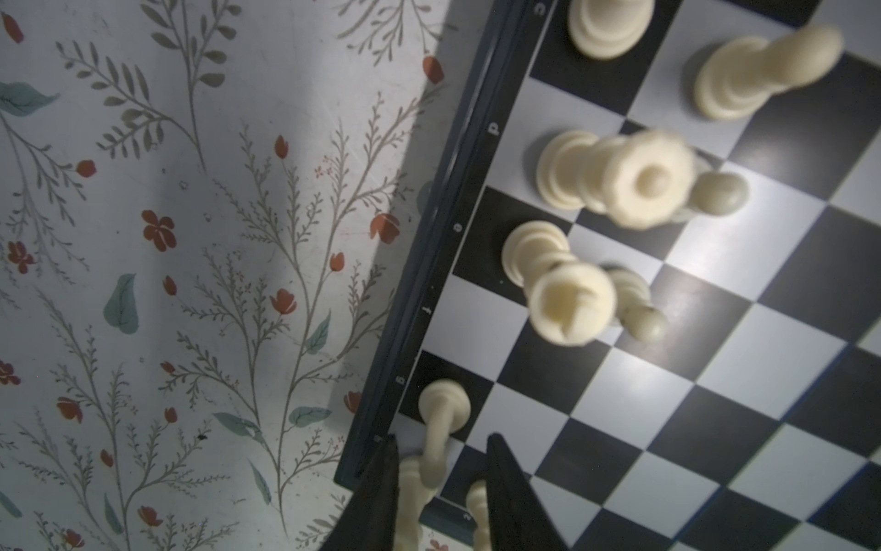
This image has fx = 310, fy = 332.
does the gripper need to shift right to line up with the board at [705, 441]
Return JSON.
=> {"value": true}
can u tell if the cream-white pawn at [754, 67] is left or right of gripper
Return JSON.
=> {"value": "right"}
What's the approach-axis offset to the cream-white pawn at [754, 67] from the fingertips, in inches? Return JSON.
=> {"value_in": 0.5}
